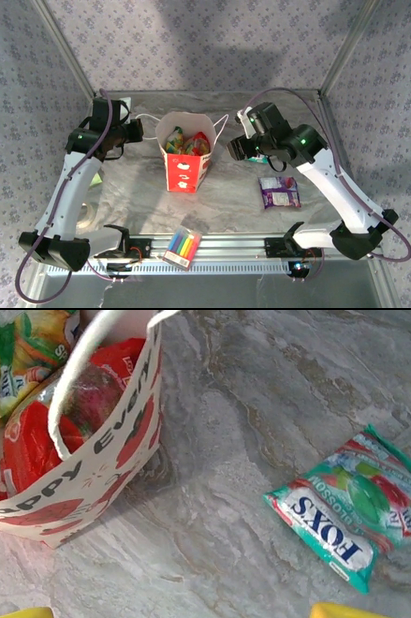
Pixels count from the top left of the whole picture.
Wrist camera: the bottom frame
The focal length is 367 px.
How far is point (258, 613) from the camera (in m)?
0.38
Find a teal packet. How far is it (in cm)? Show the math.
Position in the image: (364, 505)
Edges: (328, 457), (396, 548)
Size in the image = sqrt((396 - 328)^2 + (548 - 457)^2) = 114 px
True size ≈ 11.1 cm
Depth = focal length * true size / size in the image = 367 * 11.1 / 114 = 35.7 cm
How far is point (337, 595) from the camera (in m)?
0.38
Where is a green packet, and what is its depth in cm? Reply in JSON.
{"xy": [19, 344], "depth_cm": 30.2}
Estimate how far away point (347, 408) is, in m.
0.42
